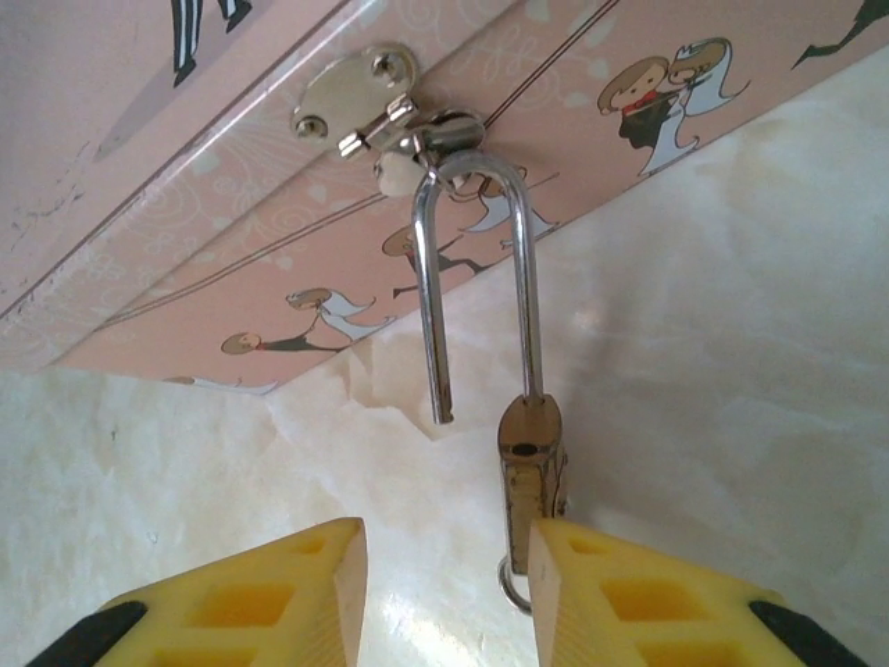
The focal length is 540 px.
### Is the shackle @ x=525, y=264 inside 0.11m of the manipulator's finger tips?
yes

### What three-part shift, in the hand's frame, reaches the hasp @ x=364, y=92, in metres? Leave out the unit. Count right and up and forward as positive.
[-0.014, 0.070, 0.024]

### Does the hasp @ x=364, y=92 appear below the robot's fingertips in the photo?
no

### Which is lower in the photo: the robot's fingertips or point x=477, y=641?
point x=477, y=641

